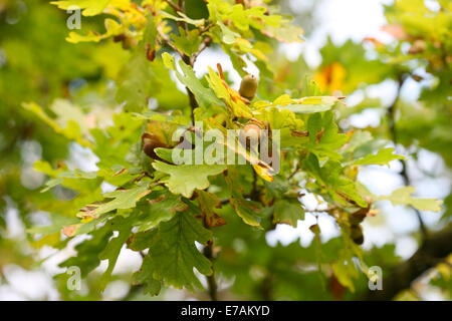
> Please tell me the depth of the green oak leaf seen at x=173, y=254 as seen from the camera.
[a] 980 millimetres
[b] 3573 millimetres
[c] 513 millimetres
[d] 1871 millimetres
[c] 513 millimetres
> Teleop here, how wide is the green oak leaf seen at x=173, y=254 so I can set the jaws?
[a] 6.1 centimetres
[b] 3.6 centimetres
[a] 6.1 centimetres
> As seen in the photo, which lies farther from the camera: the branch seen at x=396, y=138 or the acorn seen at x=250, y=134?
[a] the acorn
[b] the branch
[b] the branch
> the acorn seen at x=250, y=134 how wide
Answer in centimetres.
1.6 centimetres
